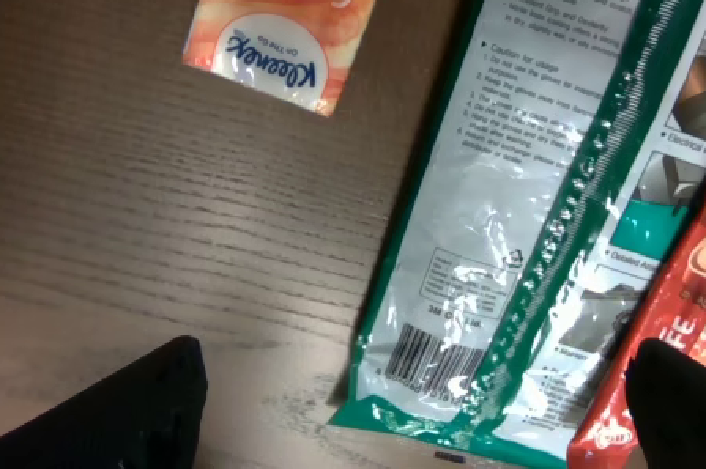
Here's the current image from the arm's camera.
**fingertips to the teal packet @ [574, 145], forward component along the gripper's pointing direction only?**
10.3cm

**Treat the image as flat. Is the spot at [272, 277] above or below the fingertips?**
above

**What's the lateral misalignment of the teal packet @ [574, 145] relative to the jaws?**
6.0cm to the right

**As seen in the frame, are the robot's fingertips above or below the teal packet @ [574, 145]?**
below

